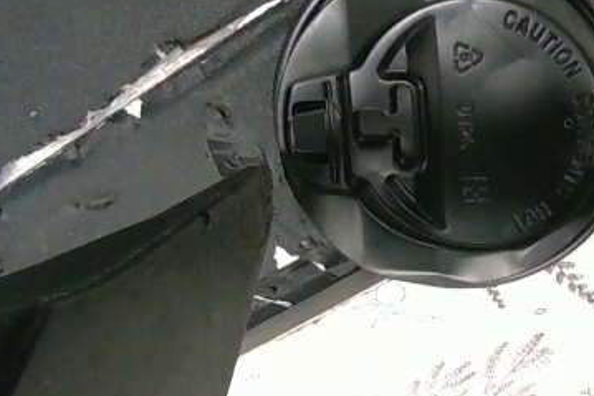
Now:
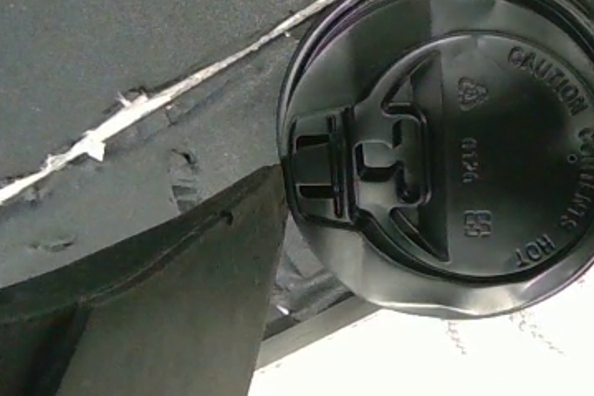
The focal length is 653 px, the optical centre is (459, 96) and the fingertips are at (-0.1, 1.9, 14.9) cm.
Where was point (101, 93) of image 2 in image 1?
[138, 47]
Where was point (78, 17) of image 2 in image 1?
out of view
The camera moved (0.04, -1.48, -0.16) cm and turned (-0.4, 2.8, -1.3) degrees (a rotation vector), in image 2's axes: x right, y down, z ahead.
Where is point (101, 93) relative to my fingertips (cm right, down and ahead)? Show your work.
Same point in image 1: (138, 47)
Lens distortion: small
Without the rotation = (138, 47) rotated by (0.4, -2.8, 1.3) degrees = (98, 33)
Disparity in y = 33 - 93 = -60 px
Pixels from centre = 33 - 96 = -63 px
Depth = (focal length * move down - pixels from centre * move ahead) / disparity = (653 * (-1.48) - (-63) * (-0.16)) / (-60) = (-966.44 - 10.08) / (-60) = -976.52 / (-60) = 16.3 cm
Right of the camera = (x - centre x) * depth / focal length = (101 - 459) * 16.3 / 653 = -8.9 cm
Down from the camera = (y - centre y) * depth / focal length = (93 - 96) * 16.3 / 653 = -0.1 cm
Offset = (right, down, depth) - fingertips = (-8.9, -0.1, 16.3) - (-0.1, 1.9, 14.9) = (-8.8, -2.0, 1.4) cm
Between the fingers? no
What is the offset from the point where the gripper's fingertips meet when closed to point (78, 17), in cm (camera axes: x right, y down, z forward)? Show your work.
Same point in image 1: out of view, so can't triangulate
Depth by eye ~ 15.8 cm
Right of the camera = (x - centre x) * depth / focal length = (78 - 459) * 15.8 / 653 = -9.2 cm
Down from the camera = (y - centre y) * depth / focal length = (17 - 96) * 15.8 / 653 = -1.9 cm
Offset = (right, down, depth) - fingertips = (-9.2, -1.9, 15.8) - (-0.1, 1.9, 14.9) = (-9.1, -3.8, 0.9) cm
Between the fingers? no
